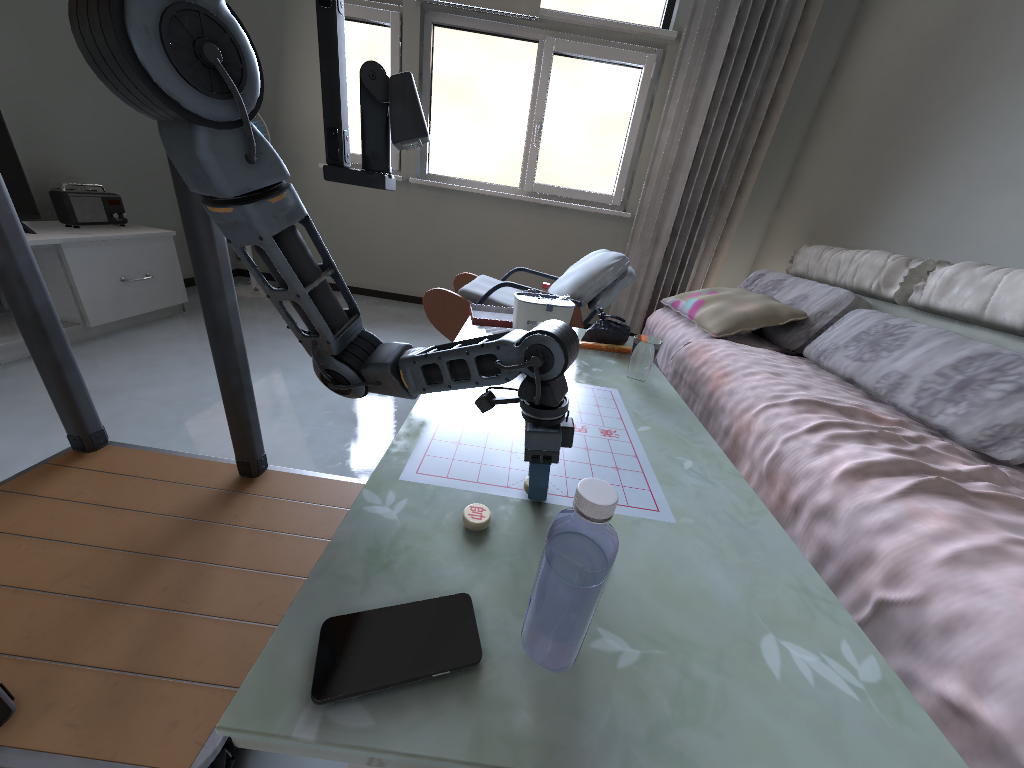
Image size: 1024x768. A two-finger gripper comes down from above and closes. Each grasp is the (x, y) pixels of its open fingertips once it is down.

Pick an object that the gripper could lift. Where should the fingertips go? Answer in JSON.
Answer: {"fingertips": [[458, 504], [495, 536]]}

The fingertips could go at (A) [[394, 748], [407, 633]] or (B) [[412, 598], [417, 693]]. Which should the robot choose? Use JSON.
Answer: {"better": "B", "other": "finger_hits_object"}

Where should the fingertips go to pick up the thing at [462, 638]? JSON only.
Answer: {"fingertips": [[400, 598], [402, 695]]}

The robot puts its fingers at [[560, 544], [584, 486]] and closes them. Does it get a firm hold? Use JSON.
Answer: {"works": true}

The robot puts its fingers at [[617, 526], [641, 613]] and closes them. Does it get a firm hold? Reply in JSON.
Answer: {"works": false, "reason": "finger_hits_object"}

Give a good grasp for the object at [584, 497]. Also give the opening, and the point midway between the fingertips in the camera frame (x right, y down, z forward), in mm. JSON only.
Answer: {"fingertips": [[558, 506], [621, 532]], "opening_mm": 55, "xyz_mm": [65, 114, 310]}

